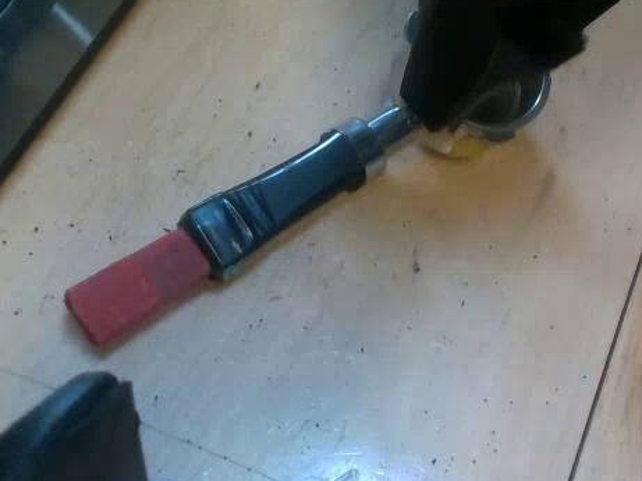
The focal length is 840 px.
Please report the distance between the lens and the spot at x=167, y=197.
Answer:
33.4 centimeters
Please report the distance between the lens and the table at x=496, y=333.
Answer:
31.9 centimeters
What's the length of the vector from the spot at x=351, y=477 to the table at x=496, y=333?
Answer:
7.7 centimeters
